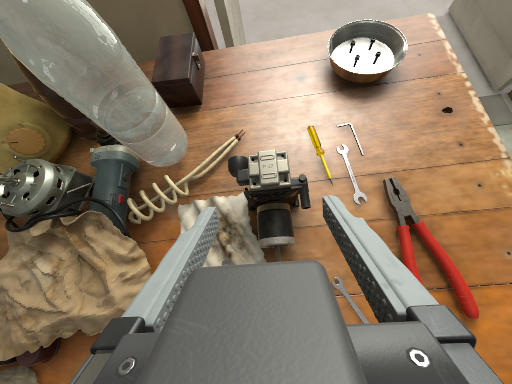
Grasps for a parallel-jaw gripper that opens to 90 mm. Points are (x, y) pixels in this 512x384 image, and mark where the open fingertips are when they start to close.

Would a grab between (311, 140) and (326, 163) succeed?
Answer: No

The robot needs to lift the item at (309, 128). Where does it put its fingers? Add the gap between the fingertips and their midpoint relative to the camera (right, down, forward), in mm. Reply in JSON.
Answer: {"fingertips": [[310, 157], [329, 151]], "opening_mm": 38, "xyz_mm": [121, -71, 406]}

